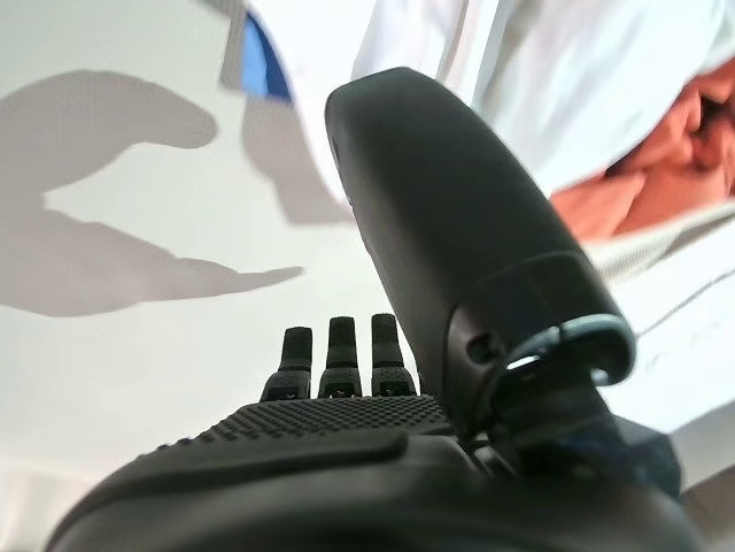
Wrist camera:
The scene depth at the surface at x=571, y=493 is 43 millimetres.
The depth of the surface at x=558, y=442 is 46 millimetres.
The surface at x=578, y=468 is at a depth of 46 millimetres.
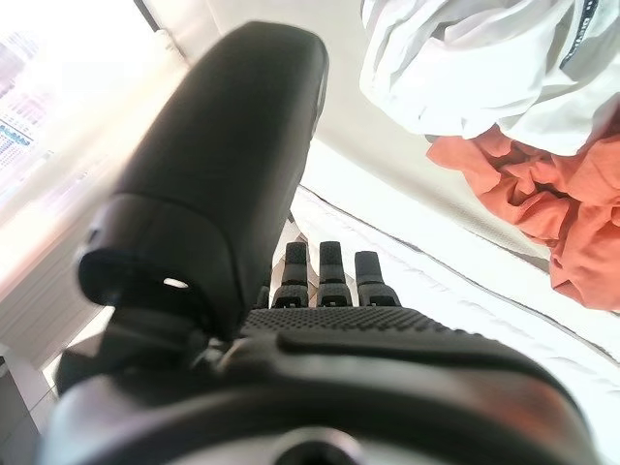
The scene depth at the surface at x=160, y=363 is 51 millimetres.
The depth of the surface at x=164, y=337 is 51 millimetres.
The surface at x=149, y=352 is at a depth of 51 millimetres.
